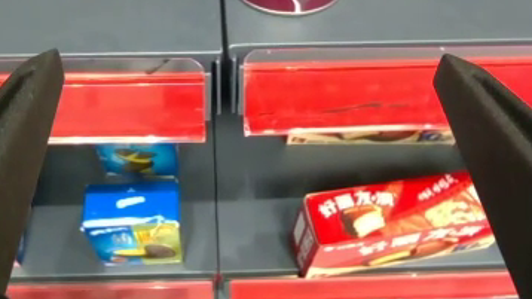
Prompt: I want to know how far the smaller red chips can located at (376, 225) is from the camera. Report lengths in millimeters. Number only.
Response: 496

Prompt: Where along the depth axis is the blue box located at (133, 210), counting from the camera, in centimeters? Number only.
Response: 48.9

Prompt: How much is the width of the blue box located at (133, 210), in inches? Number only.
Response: 3.8

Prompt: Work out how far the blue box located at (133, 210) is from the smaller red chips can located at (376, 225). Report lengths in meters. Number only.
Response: 0.249

